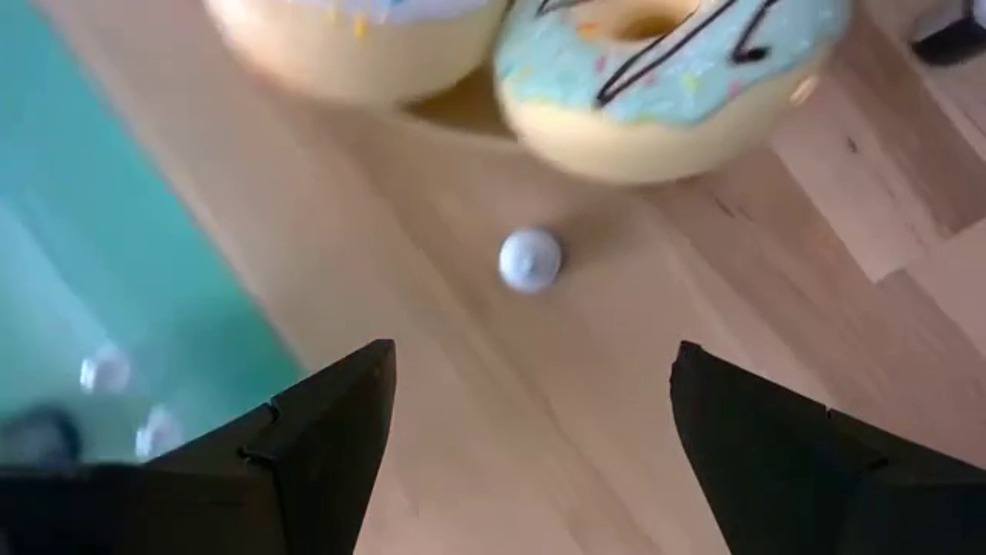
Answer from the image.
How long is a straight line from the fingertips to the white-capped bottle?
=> Approximately 3.6 centimeters.
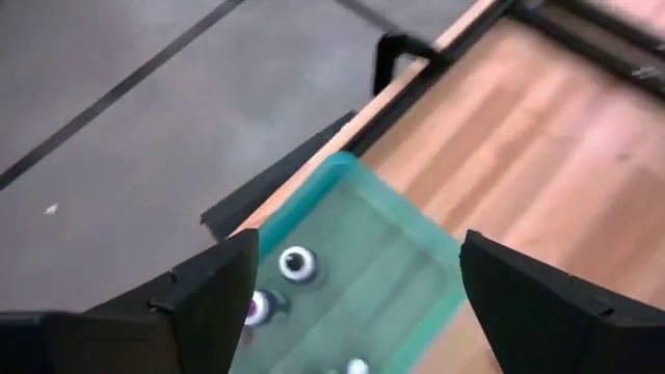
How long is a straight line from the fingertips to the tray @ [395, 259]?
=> Approximately 27.4 centimeters.
